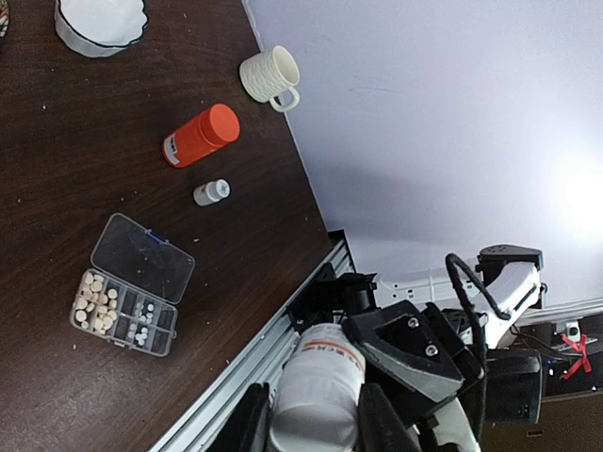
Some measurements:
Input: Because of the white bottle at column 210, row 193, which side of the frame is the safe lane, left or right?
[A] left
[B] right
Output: B
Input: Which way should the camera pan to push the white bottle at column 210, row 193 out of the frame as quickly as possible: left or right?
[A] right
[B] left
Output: A
